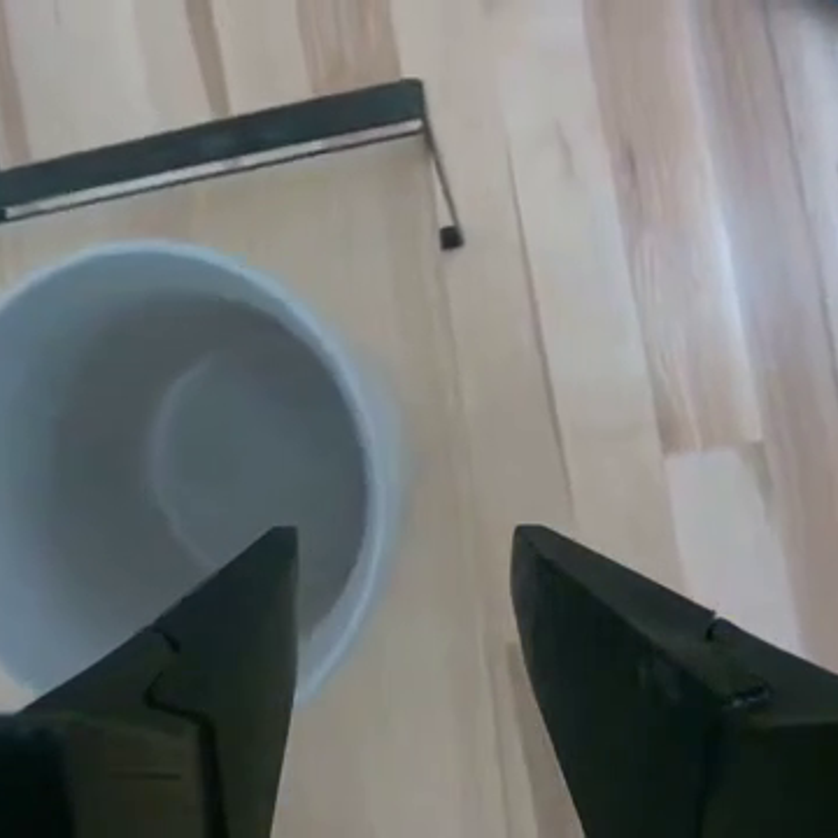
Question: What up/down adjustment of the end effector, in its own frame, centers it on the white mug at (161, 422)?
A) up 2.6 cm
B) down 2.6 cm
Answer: B

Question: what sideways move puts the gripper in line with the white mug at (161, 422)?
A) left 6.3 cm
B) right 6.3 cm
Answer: A

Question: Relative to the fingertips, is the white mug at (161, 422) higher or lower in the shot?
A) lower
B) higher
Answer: B

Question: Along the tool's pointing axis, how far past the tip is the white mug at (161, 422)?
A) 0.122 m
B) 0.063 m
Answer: A

